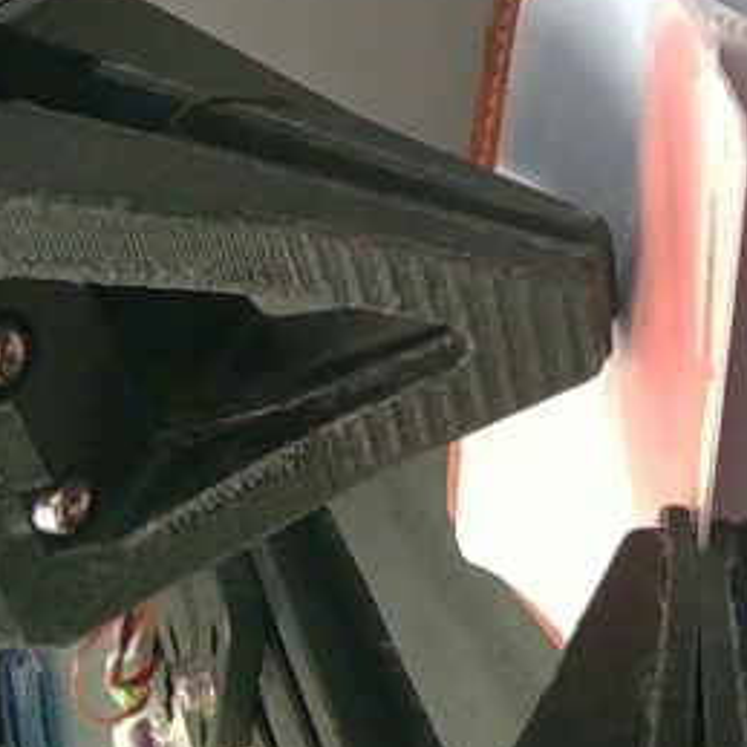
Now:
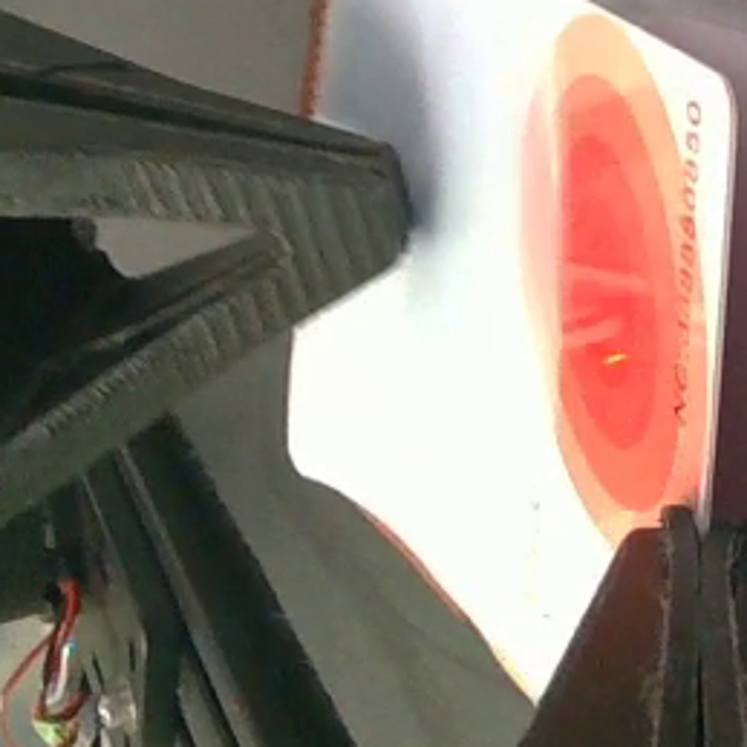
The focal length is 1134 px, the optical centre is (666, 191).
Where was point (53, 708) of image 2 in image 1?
[125, 670]
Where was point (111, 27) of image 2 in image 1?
out of view
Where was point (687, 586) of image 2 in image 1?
on the gripper
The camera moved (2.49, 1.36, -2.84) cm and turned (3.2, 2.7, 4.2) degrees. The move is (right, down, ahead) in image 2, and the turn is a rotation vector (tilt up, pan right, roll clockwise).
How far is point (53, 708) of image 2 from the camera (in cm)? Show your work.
Match in image 1: (125, 670)
Lens distortion: too large to triangulate
Estimated depth ≈ 35.8 cm
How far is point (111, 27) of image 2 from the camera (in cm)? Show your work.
Match in image 1: out of view, so can't triangulate
Estimated depth ≈ 32.3 cm
